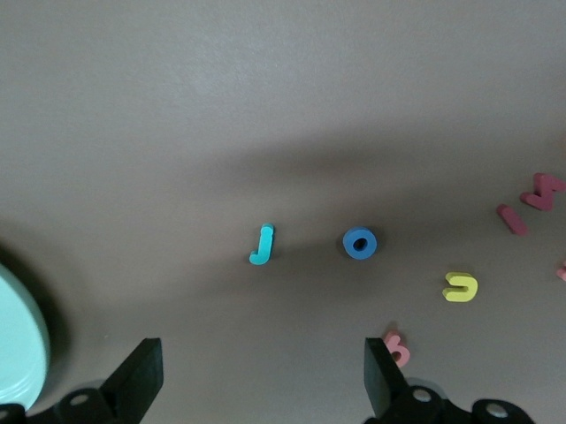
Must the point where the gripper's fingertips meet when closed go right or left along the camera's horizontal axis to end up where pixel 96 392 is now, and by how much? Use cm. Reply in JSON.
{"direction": "left", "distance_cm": 5.0}

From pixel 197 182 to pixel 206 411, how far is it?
0.222 metres

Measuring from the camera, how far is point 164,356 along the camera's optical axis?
0.305m

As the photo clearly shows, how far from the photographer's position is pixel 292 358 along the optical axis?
30.5 centimetres

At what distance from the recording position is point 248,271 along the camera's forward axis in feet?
0.919

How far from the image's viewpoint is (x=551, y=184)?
24.9cm

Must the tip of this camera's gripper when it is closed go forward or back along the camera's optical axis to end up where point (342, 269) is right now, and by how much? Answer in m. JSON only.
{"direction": "forward", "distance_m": 0.115}

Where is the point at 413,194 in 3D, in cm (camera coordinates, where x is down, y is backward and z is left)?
(-1.6, -26.0, -9.7)

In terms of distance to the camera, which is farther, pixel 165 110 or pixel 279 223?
pixel 279 223

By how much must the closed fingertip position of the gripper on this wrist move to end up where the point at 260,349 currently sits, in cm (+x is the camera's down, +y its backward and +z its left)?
(5.6, -13.8, 1.2)

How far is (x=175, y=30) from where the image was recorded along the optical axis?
8.91 inches

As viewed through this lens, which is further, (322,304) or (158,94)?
(322,304)

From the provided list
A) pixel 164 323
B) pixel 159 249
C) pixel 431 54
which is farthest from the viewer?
pixel 164 323

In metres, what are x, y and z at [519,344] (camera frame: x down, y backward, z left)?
(0.114, -0.300, -0.207)

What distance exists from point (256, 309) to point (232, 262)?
0.047 m

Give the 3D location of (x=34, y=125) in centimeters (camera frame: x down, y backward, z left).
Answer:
(-6.5, -24.6, 18.1)

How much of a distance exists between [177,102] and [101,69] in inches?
2.17

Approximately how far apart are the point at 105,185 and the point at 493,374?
0.370 meters

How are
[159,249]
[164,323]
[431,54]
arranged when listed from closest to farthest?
1. [431,54]
2. [159,249]
3. [164,323]

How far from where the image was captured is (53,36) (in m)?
0.228

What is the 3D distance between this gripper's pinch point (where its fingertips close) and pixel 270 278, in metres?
0.118

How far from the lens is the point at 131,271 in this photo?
280 mm

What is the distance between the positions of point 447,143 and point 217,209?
17.9 cm

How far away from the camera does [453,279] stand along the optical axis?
274mm

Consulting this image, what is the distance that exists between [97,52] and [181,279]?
0.177 m

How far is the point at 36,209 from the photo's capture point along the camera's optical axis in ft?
0.868

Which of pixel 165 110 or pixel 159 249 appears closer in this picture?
pixel 165 110
